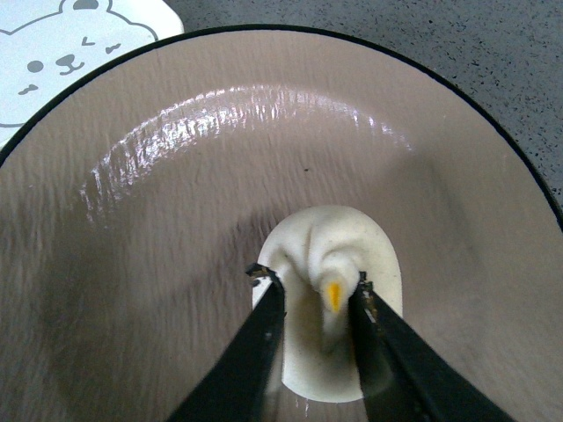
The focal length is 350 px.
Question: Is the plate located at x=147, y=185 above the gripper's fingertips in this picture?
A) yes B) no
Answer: A)

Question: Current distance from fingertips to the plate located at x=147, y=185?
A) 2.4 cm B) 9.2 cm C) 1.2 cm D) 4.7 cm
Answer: B)

